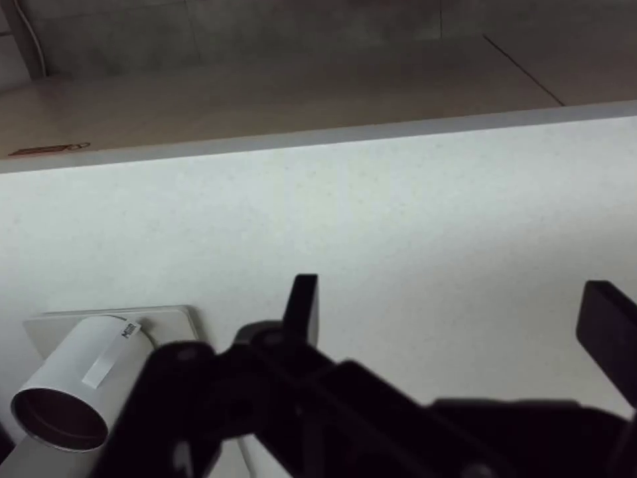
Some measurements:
Operator: Compare the depth of the mug @ (77, 372) and the tray @ (172, 321); which is closer to the camera?
Robot: mug
Operator: Compare the depth of the spot at (377, 308) and the spot at (494, 117); which is closer to the camera?
Robot: spot at (494, 117)
Operator: Compare the depth of the spot at (395, 433) and the spot at (113, 371); which is closer to the camera?
Robot: spot at (395, 433)
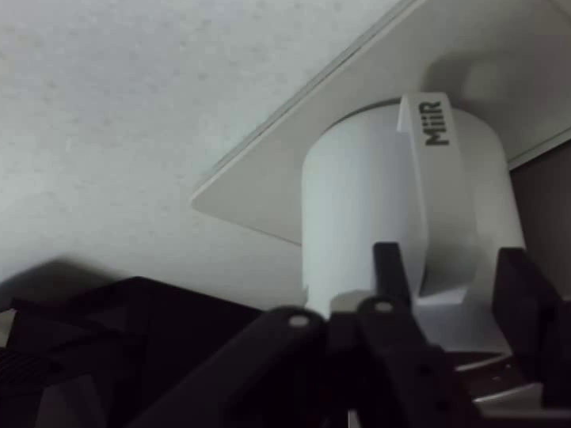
Operator: Compare the depth of the handle @ (447, 187) and the spot at (301, 17); which is closer to the camera?
Robot: handle @ (447, 187)
Operator: Compare the depth of the spot at (433, 244) and the spot at (214, 123); which is closer to the camera?
Robot: spot at (433, 244)
Operator: Compare the depth of the spot at (98, 41) and the spot at (299, 232); which is closer to the camera?
Robot: spot at (98, 41)
